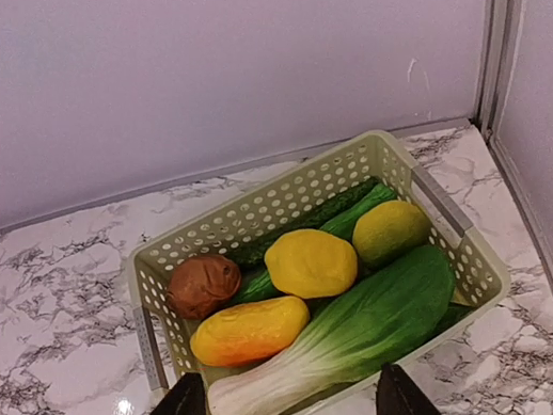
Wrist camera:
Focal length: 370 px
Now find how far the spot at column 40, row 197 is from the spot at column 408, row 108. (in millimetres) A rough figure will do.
596 mm
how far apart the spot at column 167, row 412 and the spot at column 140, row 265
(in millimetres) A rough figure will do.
301 mm
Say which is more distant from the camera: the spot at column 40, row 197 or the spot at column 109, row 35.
the spot at column 40, row 197
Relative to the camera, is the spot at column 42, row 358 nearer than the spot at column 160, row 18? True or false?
false
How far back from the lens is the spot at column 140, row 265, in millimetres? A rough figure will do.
350 mm
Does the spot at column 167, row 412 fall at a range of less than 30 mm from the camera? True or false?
false
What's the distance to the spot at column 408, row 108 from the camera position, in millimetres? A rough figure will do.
446 mm
